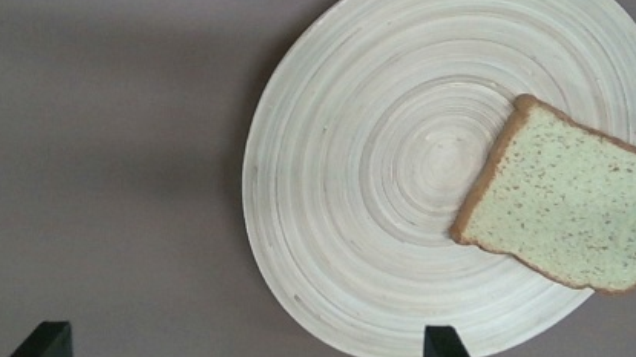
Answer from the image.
Q: Suppose a fan blew on the bread at (567, 198) from the side that faces away from the centre of the picture. Which way would it get pushed, left or right?
A: left
Q: Is the gripper's horizontal pixel coordinate larger or smaller than the bread at (567, 198)'s, when x is measured from the right edge of the camera image?
A: larger
